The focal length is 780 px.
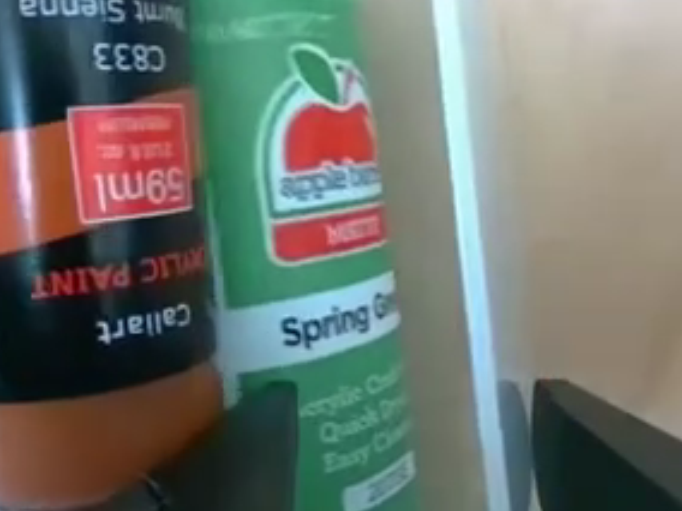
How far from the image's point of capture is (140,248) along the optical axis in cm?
9.3

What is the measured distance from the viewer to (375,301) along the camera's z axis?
0.12 meters

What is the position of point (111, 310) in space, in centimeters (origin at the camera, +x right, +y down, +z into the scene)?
(-2.7, 0.7, 9.1)

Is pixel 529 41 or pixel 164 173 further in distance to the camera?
pixel 529 41

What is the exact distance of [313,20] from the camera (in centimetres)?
11.3

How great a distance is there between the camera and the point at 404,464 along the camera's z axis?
4.87 inches

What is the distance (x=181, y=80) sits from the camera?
0.322 feet

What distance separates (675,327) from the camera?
140mm

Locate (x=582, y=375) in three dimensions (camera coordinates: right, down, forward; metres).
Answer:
(0.046, 0.023, 0.147)

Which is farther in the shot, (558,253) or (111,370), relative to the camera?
(558,253)

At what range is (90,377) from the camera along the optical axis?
0.296ft

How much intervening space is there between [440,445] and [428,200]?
0.05 meters

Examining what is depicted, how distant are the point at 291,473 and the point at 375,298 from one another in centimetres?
3.2

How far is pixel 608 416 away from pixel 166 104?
6.5 cm

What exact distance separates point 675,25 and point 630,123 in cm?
1.8

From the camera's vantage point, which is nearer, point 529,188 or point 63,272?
point 63,272

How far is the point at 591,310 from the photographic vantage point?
0.14 m
